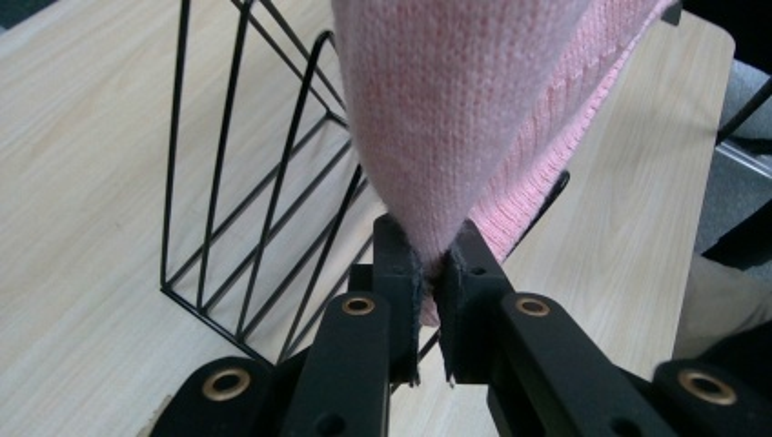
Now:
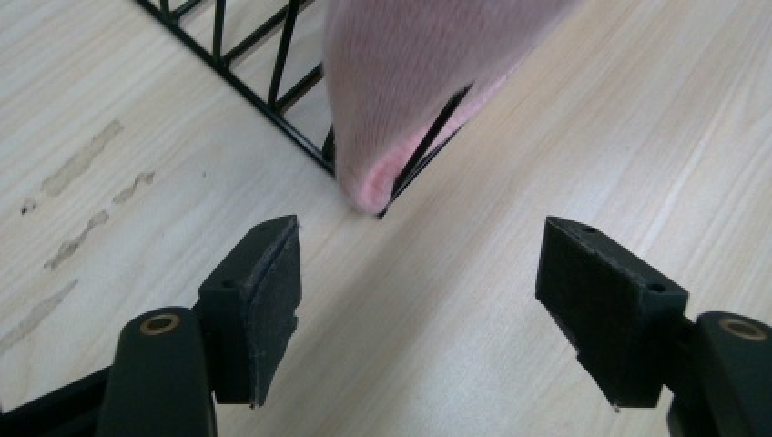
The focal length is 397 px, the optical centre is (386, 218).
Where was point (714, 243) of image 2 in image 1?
hidden
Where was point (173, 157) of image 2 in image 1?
hidden
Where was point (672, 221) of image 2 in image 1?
hidden
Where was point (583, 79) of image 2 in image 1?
hidden
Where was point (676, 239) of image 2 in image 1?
hidden
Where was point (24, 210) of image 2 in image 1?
out of view
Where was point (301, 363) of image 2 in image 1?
out of view
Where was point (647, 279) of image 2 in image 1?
on the gripper
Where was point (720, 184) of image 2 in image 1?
hidden
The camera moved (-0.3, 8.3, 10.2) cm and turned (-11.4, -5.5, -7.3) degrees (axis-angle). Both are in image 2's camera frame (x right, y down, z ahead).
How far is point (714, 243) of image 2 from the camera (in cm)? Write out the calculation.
Same point in image 1: hidden, so can't triangulate
Depth ≈ 18.0 cm
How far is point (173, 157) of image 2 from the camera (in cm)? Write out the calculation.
Same point in image 1: hidden, so can't triangulate
Depth ≈ 16.5 cm
